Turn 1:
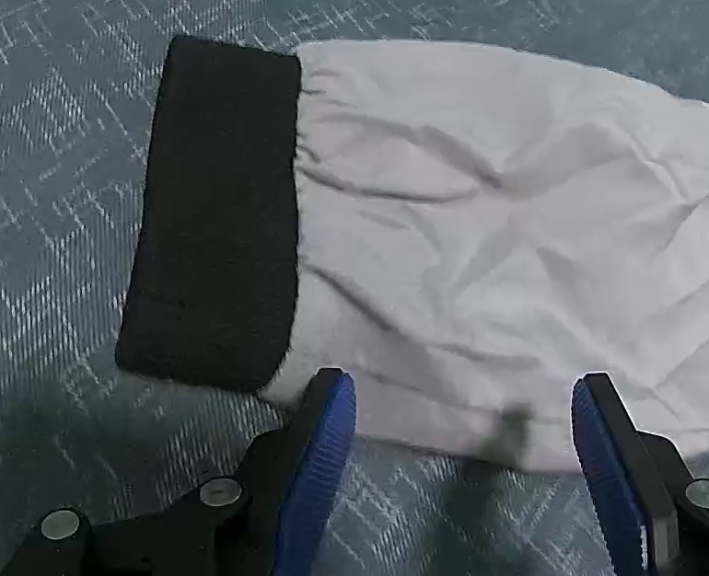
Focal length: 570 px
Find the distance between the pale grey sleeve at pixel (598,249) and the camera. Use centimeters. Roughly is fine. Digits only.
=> 18
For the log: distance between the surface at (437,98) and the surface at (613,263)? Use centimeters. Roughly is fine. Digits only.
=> 8
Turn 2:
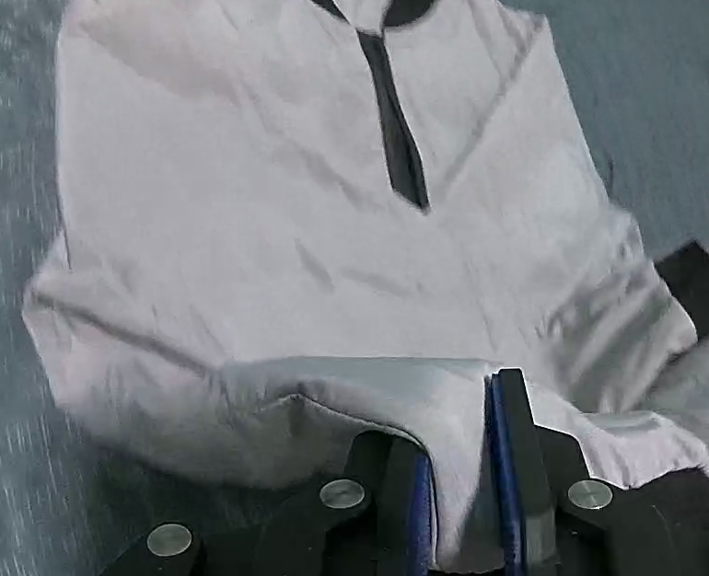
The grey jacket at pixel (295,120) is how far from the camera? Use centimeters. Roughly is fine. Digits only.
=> 34
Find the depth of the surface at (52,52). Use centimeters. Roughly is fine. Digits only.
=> 30
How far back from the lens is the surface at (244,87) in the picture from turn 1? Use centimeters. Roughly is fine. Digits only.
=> 17
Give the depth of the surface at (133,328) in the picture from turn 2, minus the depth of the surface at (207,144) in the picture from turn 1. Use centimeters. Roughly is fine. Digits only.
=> 11
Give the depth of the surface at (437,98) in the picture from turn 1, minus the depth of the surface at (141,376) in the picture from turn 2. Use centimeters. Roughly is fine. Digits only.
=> -9
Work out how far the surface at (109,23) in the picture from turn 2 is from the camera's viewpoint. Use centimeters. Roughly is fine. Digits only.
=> 30
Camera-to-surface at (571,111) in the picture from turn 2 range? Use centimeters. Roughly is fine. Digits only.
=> 49
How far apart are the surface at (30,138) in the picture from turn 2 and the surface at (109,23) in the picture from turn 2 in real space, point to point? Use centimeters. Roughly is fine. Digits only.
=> 8
